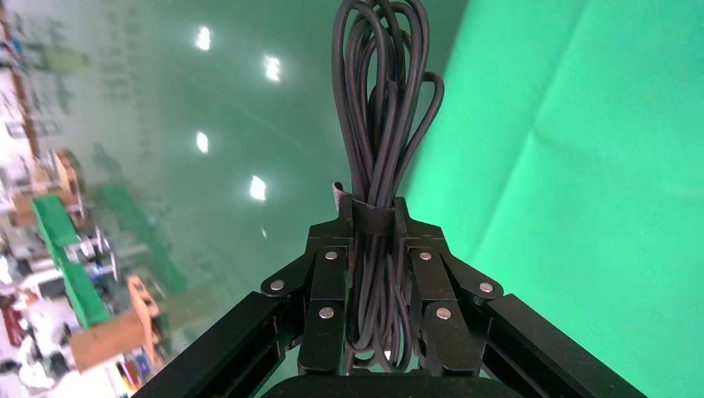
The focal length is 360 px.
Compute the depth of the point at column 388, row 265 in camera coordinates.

It's about 158 mm away.

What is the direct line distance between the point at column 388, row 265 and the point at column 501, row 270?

roughly 312 mm

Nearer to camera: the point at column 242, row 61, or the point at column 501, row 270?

The point at column 501, row 270 is closer to the camera.

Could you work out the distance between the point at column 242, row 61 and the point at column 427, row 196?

393 mm or so.

